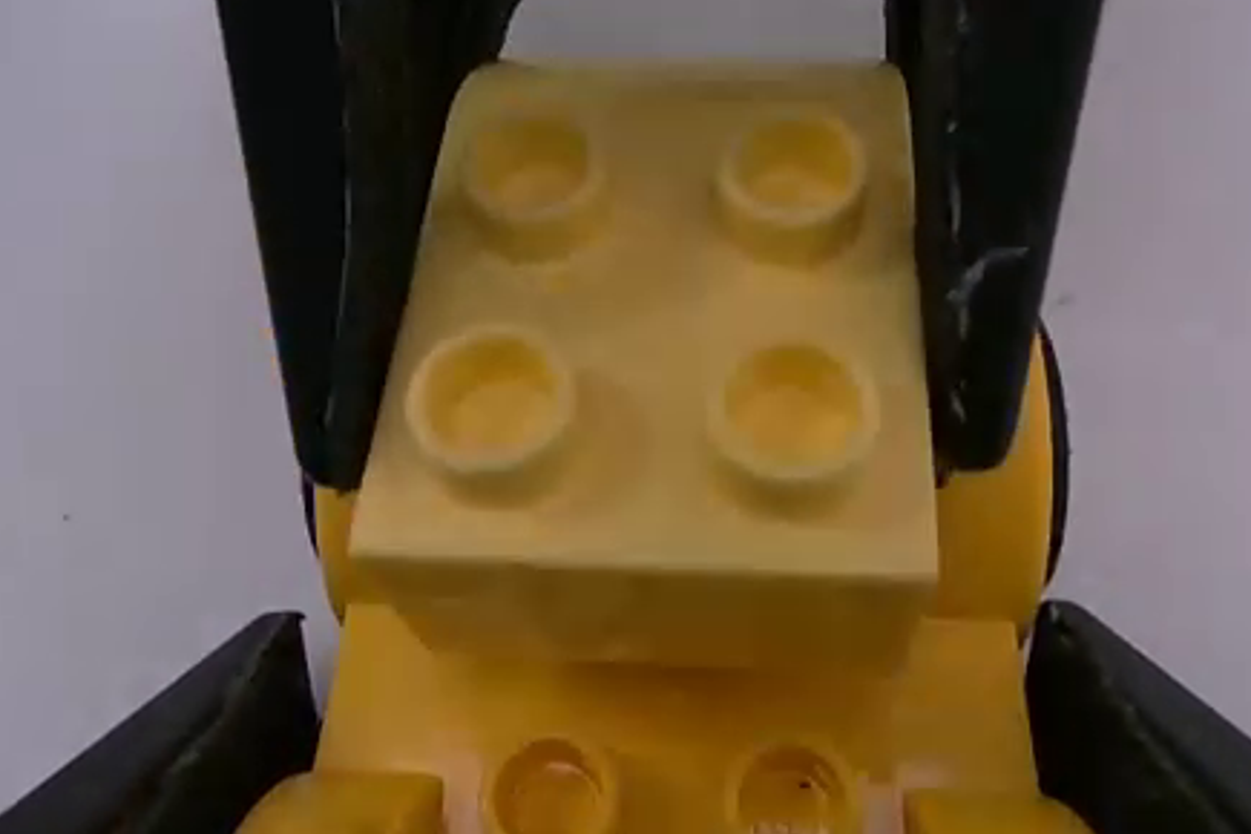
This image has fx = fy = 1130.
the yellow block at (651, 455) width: 3.2 cm
